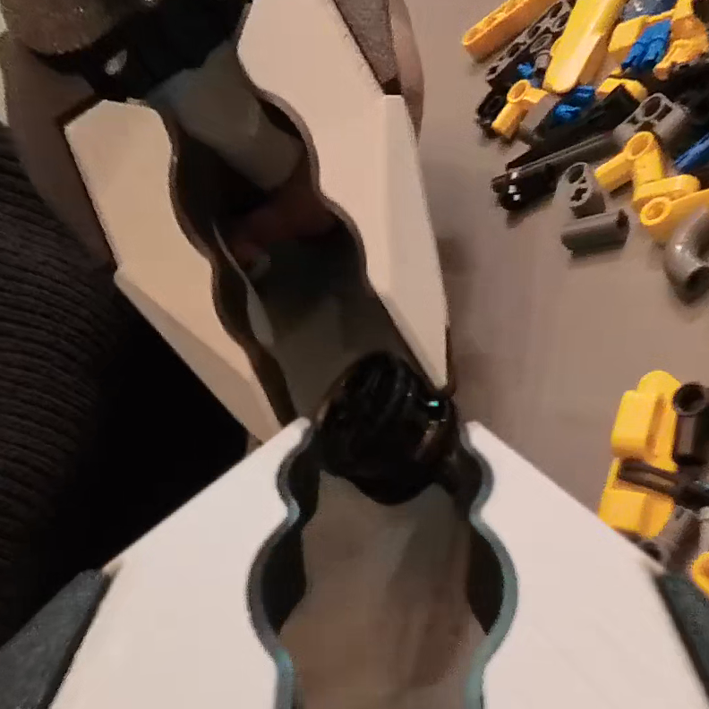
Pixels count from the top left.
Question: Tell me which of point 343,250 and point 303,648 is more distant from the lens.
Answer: Point 343,250.

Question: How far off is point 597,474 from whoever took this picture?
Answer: 0.157 m.

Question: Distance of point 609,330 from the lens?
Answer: 0.176 m.

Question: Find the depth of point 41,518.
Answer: 0.223 m.

